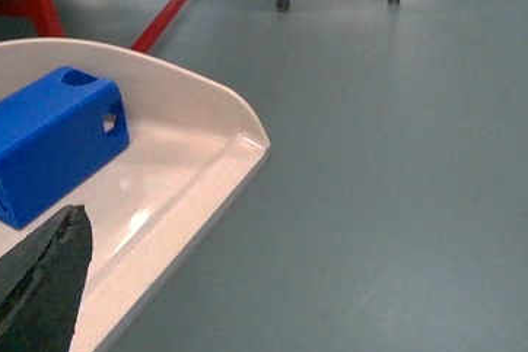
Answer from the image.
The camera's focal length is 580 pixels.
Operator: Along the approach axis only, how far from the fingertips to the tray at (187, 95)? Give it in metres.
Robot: 0.213 metres
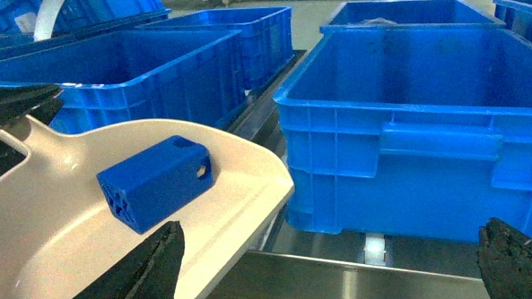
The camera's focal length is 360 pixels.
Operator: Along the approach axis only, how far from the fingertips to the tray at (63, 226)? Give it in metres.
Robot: 0.144 metres
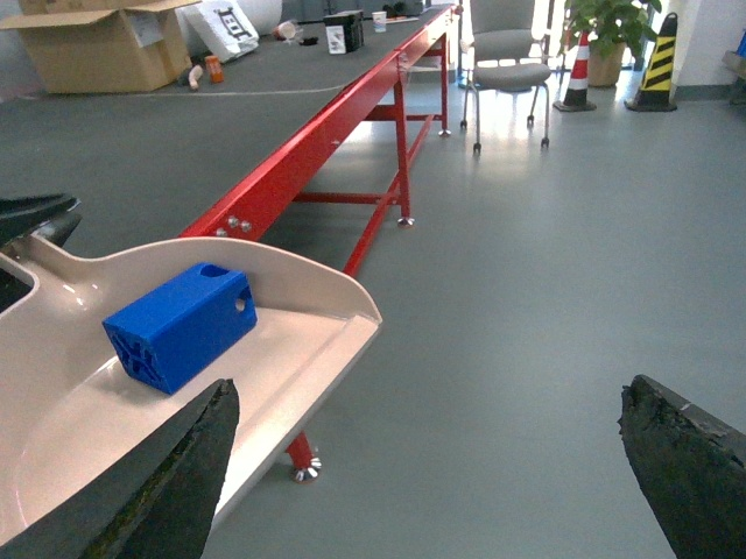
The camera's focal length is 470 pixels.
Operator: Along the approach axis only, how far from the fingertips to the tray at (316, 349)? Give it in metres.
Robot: 0.175 metres
